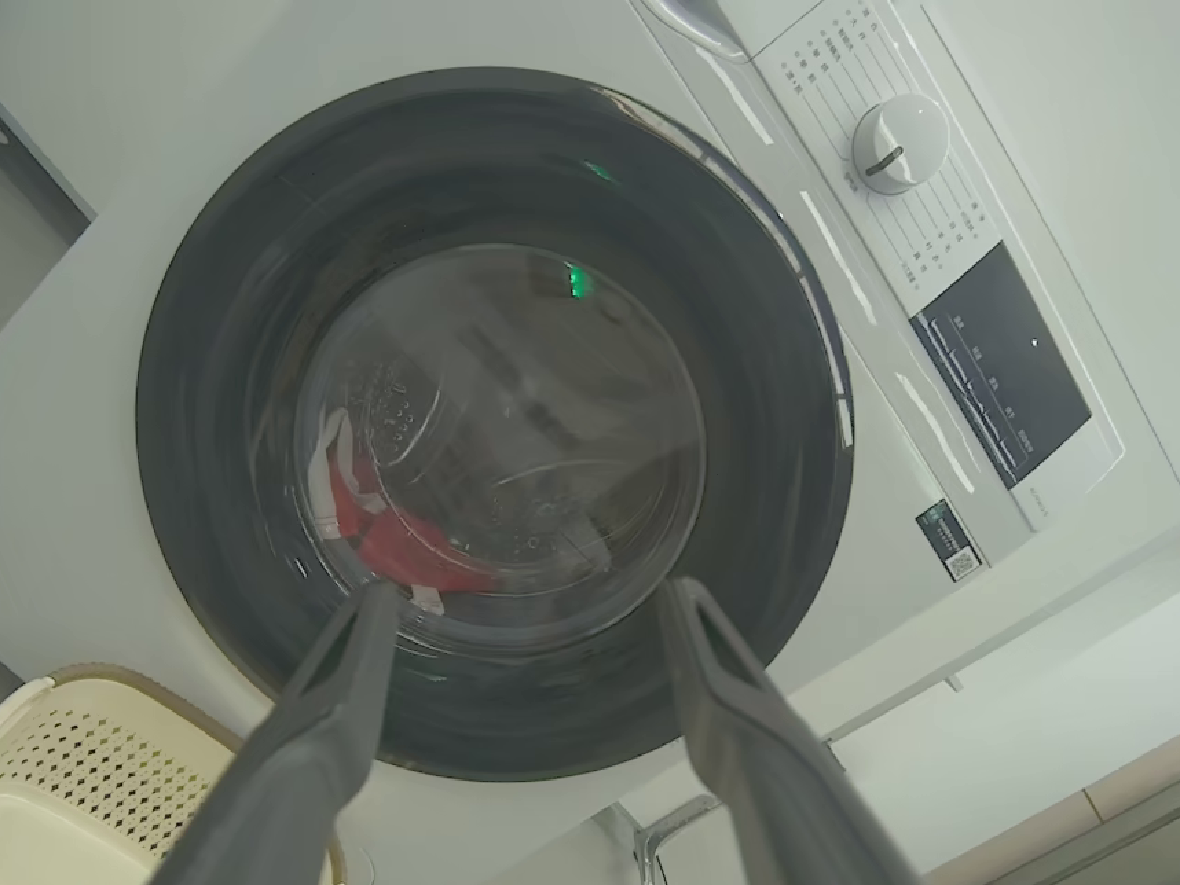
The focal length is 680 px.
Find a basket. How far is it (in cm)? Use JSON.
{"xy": [76, 781], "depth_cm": 42.4}
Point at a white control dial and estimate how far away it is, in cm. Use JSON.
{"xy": [901, 132], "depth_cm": 32.0}
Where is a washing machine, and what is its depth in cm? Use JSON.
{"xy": [546, 318], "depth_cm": 38.7}
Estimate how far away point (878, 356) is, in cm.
35.9
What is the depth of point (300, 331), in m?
0.373
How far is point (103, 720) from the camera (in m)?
0.418
